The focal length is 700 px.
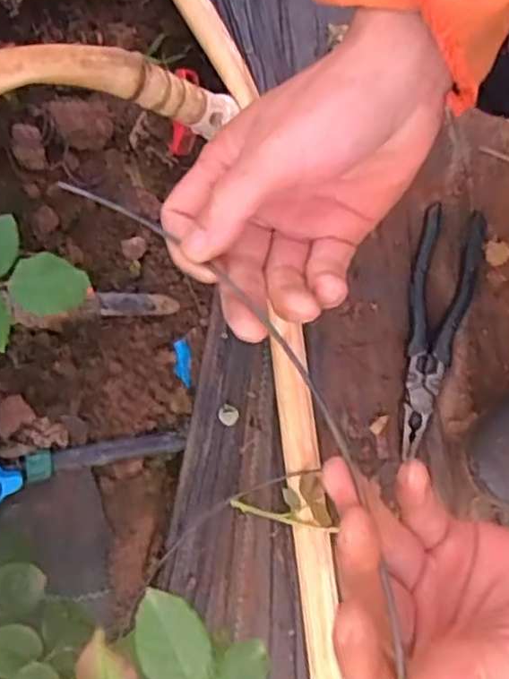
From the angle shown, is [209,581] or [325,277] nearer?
[325,277]

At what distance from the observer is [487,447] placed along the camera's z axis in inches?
23.23

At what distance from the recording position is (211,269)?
29.0cm

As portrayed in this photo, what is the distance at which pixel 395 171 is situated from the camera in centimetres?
29.1

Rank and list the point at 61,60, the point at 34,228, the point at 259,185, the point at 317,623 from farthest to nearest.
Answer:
the point at 317,623 > the point at 34,228 > the point at 61,60 > the point at 259,185

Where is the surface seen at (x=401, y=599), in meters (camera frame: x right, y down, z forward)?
(0.054, 0.094, 0.275)

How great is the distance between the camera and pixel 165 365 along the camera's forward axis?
57.7 cm

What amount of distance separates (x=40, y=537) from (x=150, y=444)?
0.108 m

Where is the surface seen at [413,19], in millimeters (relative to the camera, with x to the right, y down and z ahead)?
(63, -126, 262)

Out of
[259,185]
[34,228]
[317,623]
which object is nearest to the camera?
[259,185]

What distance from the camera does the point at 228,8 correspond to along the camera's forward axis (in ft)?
1.994

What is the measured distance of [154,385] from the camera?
1.924ft

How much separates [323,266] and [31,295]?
0.170 metres

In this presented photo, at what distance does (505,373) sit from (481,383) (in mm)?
23

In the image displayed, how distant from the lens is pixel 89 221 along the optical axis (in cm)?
56.9

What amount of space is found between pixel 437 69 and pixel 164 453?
1.327 ft

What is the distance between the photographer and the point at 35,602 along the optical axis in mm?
489

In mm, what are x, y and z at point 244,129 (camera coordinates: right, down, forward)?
(-4, -86, 276)

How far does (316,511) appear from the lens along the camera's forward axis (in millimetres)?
593

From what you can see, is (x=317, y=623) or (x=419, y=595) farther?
(x=317, y=623)

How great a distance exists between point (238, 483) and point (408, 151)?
15.23 inches

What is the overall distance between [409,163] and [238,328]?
0.101m

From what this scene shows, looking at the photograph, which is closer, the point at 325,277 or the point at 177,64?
the point at 325,277
